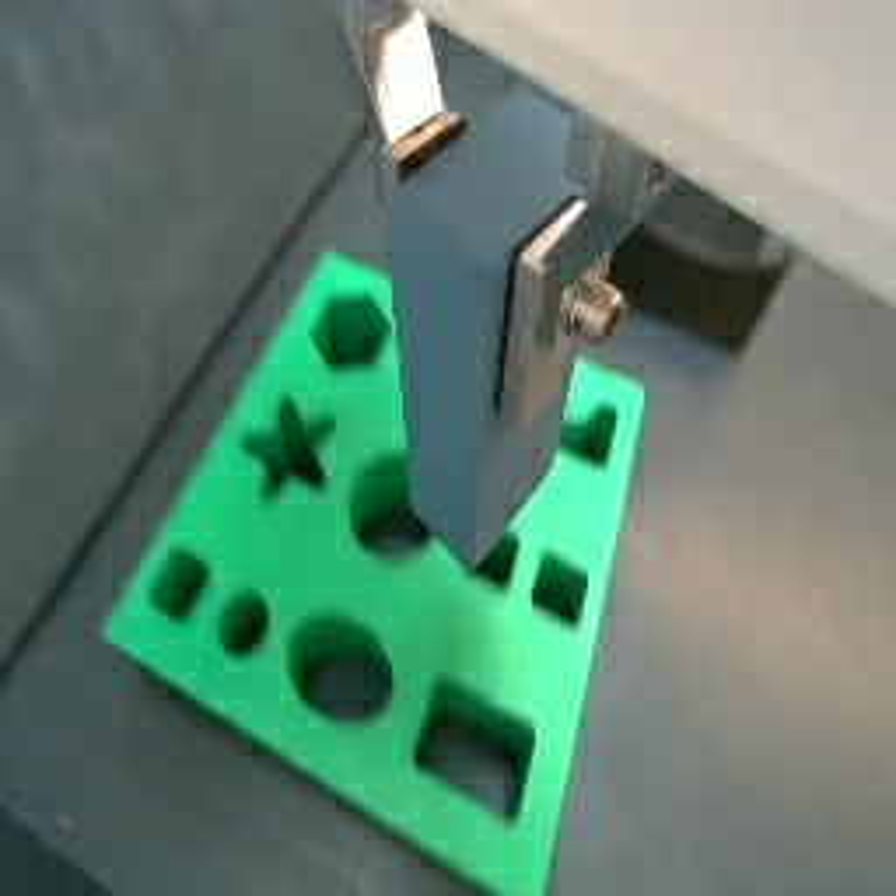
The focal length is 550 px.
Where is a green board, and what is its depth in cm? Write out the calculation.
Location: (295, 572)
Edge pixels: (214, 439), (591, 654)
Apparent span = sqrt((591 - 214)**2 + (654 - 439)**2) = 434 px
Actual span ~ 22.7 cm
Distance from the camera = focal length * actual span / apparent span = 550 * 22.7 / 434 = 28.8 cm
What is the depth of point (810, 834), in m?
0.285
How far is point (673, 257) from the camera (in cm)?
39.2
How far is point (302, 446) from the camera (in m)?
0.354
